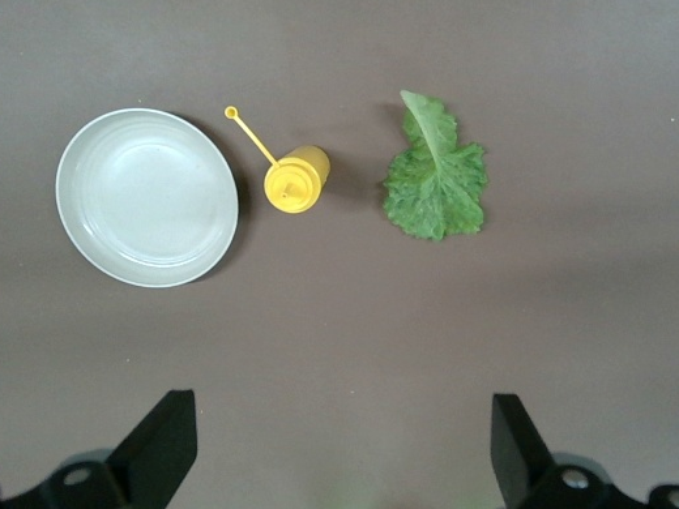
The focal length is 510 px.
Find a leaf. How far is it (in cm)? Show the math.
Pixel: (435, 180)
Edge pixels: (426, 237), (450, 114)
Apparent span = sqrt((450 - 426)^2 + (237 - 114)^2) = 125 px
Real span: about 13.7 cm
Distance = focal length * real span / apparent span = 510 * 13.7 / 125 = 55.9 cm
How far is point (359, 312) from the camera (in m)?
0.603
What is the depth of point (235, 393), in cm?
62.8
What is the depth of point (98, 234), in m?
0.569
